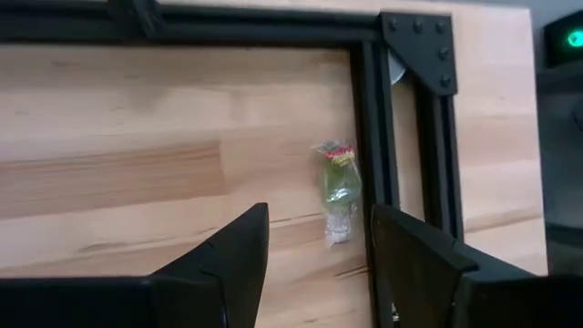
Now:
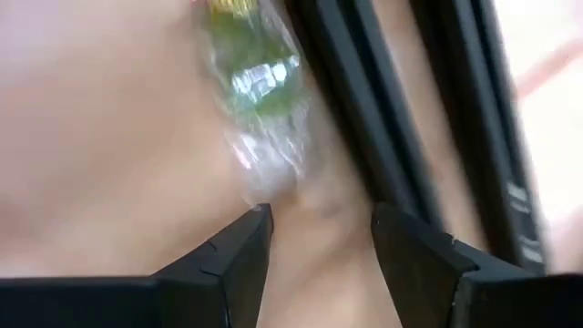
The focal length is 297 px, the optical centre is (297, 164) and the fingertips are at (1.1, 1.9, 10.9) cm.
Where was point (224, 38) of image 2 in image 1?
[331, 173]
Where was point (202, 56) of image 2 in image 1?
[318, 177]
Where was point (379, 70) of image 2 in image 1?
[391, 192]
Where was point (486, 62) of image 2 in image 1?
[449, 199]
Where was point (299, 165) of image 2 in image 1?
[348, 230]
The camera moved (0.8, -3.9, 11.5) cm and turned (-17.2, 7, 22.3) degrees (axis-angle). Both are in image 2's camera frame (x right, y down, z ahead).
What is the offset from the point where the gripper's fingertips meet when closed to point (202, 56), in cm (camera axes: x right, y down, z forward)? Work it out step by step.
Same point in image 1: (318, 177)
Lens distortion: small
Corrected for the turn = (318, 177) rotated by (17.2, -7, -22.3) degrees = (268, 86)
Parallax in x = 268 − 202 = 66 px
Pixels from centre = 268 − 297 = -29 px
Depth = (focal length × move right − pixels from centre × move ahead) / parallax = (297 × 0.8 − (-29) × 11.5) / 66 = (237.6 − (-333.5)) / 66 = 571.1 / 66 = 8.7 cm
Right of the camera = (x − centre x) × depth / focal length = (202 − 297) × 8.7 / 297 = -2.8 cm
Down from the camera = (y − centre y) × depth / focal length = (56 − 164) × 8.7 / 297 = -3.2 cm
Offset = (right, down, depth) − fingertips = (-2.8, -3.2, 8.7) − (1.1, 1.9, 10.9) = (-3.9, -5.1, -2.2) cm
Between the fingers? no
